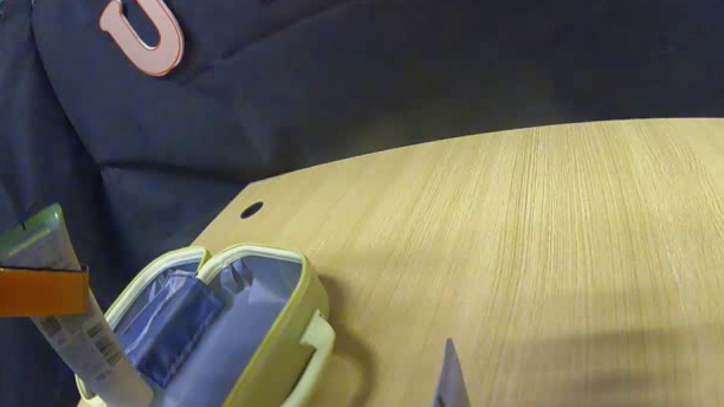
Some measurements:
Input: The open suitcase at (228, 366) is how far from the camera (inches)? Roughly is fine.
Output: Maybe 15 in.
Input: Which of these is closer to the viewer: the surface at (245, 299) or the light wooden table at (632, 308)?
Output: It's the light wooden table at (632, 308).
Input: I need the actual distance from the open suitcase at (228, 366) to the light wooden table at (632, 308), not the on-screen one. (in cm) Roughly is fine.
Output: 41 cm or so.
